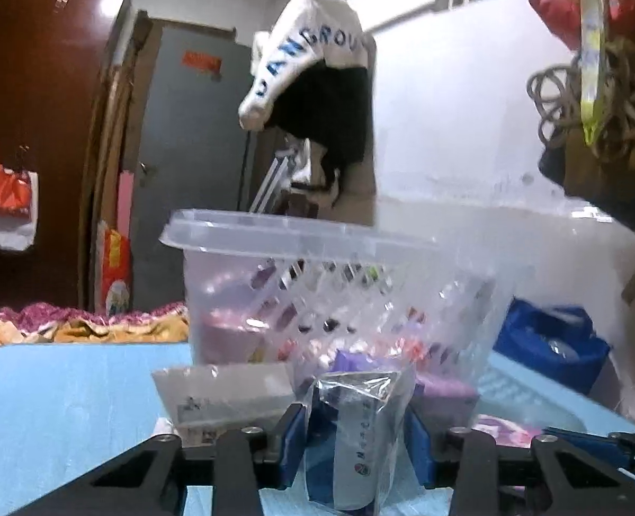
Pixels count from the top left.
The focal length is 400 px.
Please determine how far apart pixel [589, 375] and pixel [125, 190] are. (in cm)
260.7 centimetres
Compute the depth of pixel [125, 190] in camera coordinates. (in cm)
237.2 centimetres
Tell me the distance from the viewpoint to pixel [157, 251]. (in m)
2.516 metres
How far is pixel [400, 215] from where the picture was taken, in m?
1.256 metres
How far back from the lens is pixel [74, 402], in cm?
22.7 centimetres
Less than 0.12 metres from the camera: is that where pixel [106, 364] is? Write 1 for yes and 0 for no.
0
